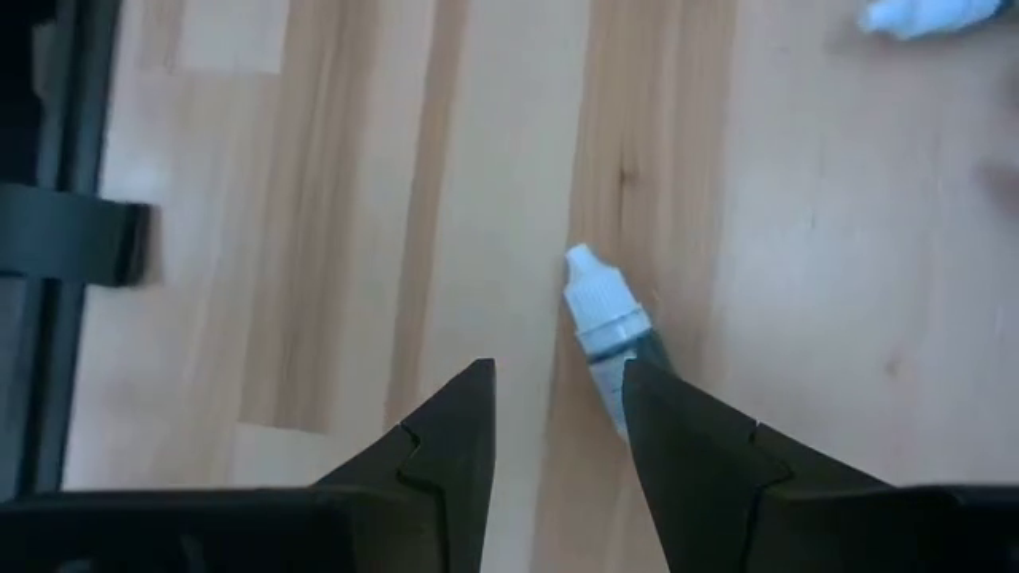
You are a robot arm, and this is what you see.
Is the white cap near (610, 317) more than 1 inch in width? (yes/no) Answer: No
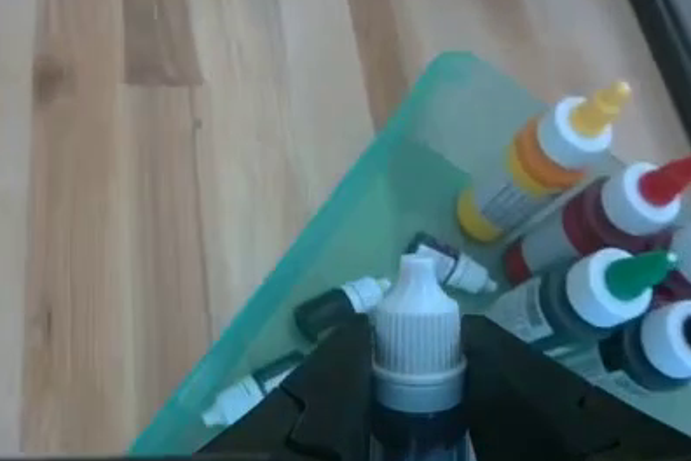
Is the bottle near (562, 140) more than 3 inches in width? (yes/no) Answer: No
